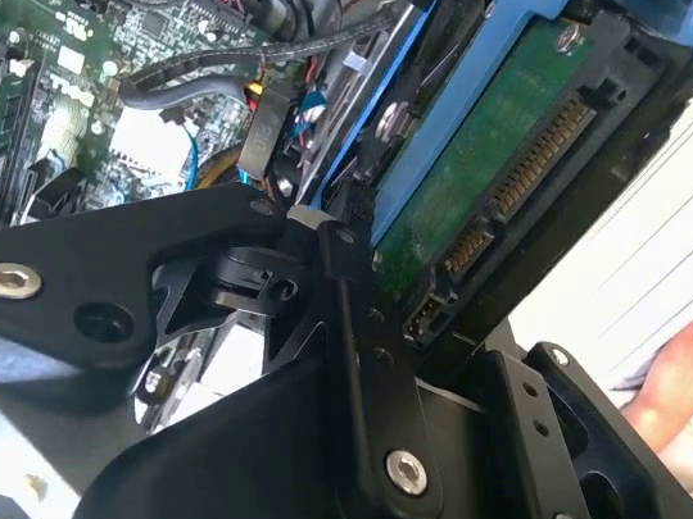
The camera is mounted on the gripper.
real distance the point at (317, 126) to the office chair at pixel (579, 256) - Not in frame.
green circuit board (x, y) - (501, 162)
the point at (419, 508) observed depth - 0.061 m.
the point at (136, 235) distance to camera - 0.084 m.
